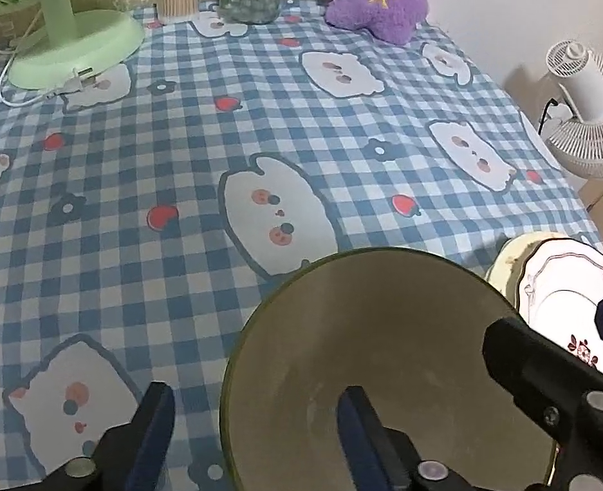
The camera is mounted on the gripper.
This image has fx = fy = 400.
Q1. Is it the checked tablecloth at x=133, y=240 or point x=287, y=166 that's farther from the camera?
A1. That would be point x=287, y=166.

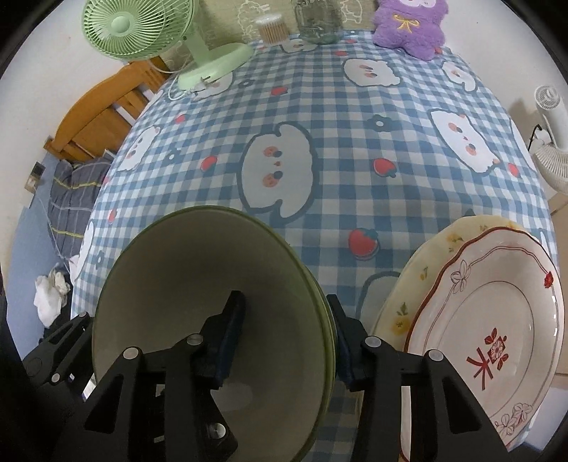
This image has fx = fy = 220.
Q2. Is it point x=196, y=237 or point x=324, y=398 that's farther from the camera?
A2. That would be point x=196, y=237.

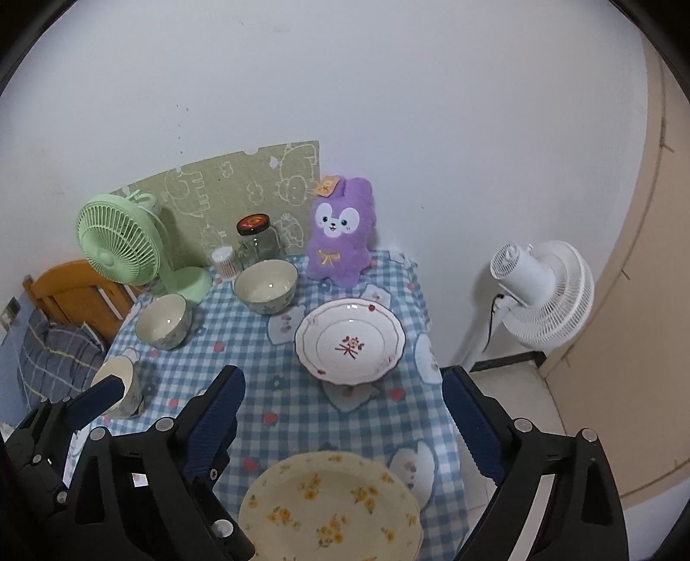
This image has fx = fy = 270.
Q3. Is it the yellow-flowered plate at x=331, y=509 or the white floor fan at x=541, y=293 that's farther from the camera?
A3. That would be the white floor fan.

